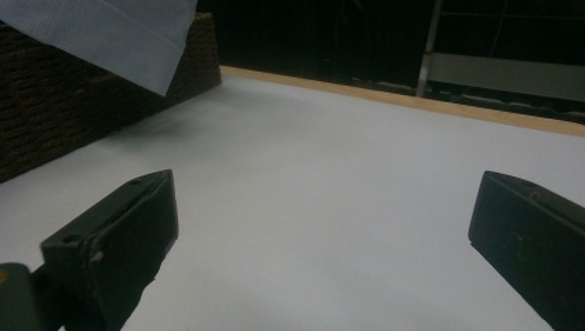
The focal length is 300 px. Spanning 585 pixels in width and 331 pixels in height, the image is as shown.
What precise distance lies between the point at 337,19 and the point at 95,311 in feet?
5.87

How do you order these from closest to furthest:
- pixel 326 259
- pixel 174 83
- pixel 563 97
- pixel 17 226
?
pixel 326 259, pixel 17 226, pixel 174 83, pixel 563 97

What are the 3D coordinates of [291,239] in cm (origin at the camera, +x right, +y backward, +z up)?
(0.0, -24.3, -6.0)

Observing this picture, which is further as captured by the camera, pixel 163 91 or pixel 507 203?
pixel 163 91

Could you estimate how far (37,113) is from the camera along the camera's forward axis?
0.33 meters

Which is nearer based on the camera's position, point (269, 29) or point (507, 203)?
point (507, 203)

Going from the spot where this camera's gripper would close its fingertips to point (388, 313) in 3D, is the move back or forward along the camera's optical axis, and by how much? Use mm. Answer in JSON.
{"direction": "forward", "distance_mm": 76}

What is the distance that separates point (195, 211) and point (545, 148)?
0.39 m

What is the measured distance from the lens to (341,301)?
0.646 ft

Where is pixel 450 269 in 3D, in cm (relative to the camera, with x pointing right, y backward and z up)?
(11.3, -21.2, -7.4)

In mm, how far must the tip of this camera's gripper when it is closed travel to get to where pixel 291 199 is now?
173

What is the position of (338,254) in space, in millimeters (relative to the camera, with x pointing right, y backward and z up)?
(36, -228, -68)

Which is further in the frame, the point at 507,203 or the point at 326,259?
the point at 326,259

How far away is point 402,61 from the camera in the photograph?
178.1 centimetres

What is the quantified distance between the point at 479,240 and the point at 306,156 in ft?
0.88

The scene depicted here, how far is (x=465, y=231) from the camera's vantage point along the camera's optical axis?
0.24 metres

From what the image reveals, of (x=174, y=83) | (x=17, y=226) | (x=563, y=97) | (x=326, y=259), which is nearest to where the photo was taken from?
(x=326, y=259)

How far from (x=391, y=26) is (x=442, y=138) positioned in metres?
1.57

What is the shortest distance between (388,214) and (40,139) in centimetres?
38.5

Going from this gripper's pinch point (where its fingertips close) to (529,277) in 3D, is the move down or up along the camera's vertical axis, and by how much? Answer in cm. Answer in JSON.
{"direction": "down", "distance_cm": 1.9}

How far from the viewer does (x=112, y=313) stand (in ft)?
0.21

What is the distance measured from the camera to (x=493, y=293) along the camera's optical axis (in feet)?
0.64

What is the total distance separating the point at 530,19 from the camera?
141.3 centimetres

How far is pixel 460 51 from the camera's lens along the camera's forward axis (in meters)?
1.60

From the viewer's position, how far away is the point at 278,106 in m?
0.47

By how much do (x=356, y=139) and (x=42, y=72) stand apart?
36.3cm

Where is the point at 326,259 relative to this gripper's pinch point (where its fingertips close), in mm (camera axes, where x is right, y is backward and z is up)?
(17, -112, -65)
